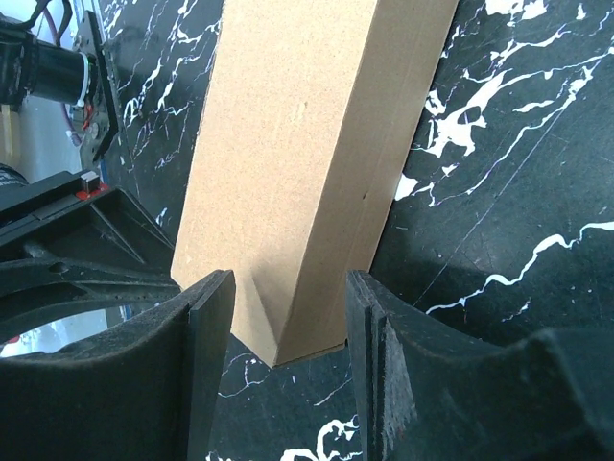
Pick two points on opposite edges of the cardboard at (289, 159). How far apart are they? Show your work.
True span ≈ 10.0 cm
Edges: (201, 131), (393, 192)
Span in pixels = √((393 − 201)² + (192 − 131)²) = 201 px
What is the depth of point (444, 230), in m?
0.159
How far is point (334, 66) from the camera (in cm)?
13.4
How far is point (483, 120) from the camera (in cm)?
14.9
